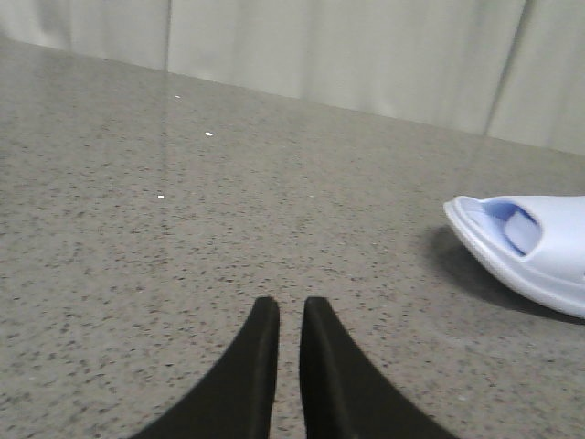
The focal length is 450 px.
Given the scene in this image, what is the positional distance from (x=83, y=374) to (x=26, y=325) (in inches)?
1.51

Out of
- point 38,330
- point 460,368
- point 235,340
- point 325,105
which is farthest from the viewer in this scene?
point 325,105

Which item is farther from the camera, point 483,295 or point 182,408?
point 483,295

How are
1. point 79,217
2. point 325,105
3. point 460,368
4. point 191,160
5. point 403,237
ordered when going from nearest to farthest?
point 460,368 → point 79,217 → point 403,237 → point 191,160 → point 325,105

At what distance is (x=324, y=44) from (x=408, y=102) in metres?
0.139

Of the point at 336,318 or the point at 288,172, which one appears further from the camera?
the point at 288,172

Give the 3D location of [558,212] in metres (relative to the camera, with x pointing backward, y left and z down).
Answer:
(-0.289, -0.168, 0.007)

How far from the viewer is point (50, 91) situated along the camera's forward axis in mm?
445

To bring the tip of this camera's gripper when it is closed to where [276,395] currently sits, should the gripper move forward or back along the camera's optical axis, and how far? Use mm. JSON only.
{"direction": "forward", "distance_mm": 72}

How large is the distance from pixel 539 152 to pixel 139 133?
20.25 inches

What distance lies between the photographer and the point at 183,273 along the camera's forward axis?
245 mm

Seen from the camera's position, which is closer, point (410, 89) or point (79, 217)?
point (79, 217)

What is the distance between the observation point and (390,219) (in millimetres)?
350

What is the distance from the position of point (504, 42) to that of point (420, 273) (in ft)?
1.366

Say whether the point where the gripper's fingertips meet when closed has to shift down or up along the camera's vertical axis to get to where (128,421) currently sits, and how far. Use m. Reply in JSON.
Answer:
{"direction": "down", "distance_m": 0.047}

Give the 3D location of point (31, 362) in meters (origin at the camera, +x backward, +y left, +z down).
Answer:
(-0.180, 0.103, 0.064)

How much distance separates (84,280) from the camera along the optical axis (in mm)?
226

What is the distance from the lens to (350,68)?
59.6cm

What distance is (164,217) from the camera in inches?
11.37

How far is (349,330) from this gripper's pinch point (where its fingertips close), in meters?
0.123

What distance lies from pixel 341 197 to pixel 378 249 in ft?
0.241

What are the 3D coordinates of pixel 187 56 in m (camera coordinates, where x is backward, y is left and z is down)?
(-0.584, 0.135, -0.187)

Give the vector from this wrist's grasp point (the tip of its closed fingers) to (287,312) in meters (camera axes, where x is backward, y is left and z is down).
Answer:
(-0.117, 0.002, 0.024)

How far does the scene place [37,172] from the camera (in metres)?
0.307

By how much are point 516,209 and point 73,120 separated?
0.360 m

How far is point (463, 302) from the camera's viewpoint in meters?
0.274

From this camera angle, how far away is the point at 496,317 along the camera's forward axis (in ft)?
0.874
